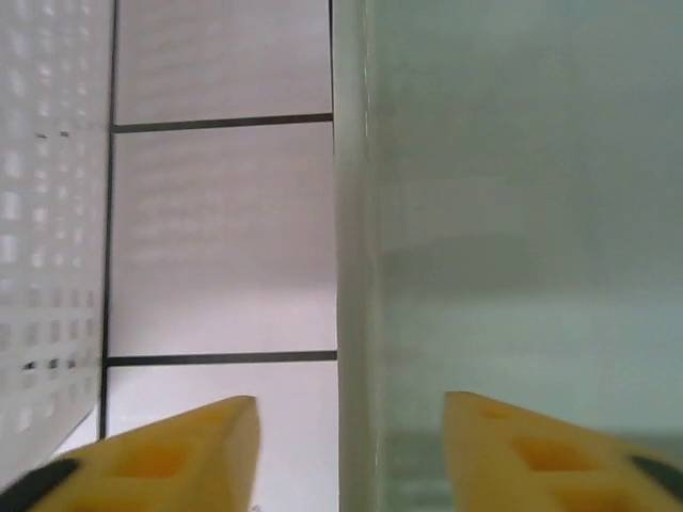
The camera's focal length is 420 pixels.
Q1. From the camera's point of view, is point (591, 345) more than 100 mm away? Yes or no?
A1. yes

Q2. Could you estimate how far point (404, 158) is from the camera, in mm?
A2. ~174 mm

Q3. Camera-to-point (618, 347) range, in mm?
A3. ~163 mm

Q4. Where along the depth axis is point (179, 196), counting from the camera, in mm?
A4. ~179 mm

Q5. Where along the depth axis is point (455, 124), counting from the camera, in mm?
A5. ~175 mm

Q6. Point (404, 396) to point (404, 158), how far, in mm?
A6. ~96 mm

Q7. Distance between point (591, 345) and point (455, 124) please
Measure in mm.
A7. ~104 mm

Q8. how far away is point (404, 396) from the camera in this shot
Measure in mm.
A8. ~164 mm

